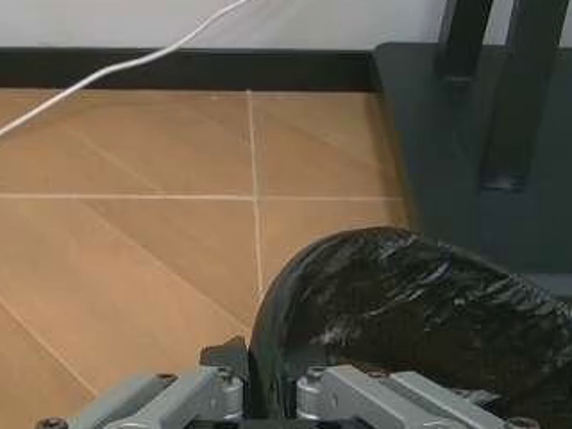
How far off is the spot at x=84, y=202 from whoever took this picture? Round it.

The camera is separated from the spot at x=84, y=202 by 77 cm.

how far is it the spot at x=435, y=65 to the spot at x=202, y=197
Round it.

Between the spot at x=435, y=65 and the spot at x=202, y=197, the distance is 32 cm.

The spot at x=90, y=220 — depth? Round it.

Seen from the camera, the spot at x=90, y=220 lies at a depth of 75 cm.

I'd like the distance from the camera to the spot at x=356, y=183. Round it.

Looking through the camera, the spot at x=356, y=183 is about 83 cm away.

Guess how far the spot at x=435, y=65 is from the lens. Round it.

The distance between the lens and the spot at x=435, y=65 is 86 cm.

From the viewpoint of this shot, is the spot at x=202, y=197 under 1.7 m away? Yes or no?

Yes

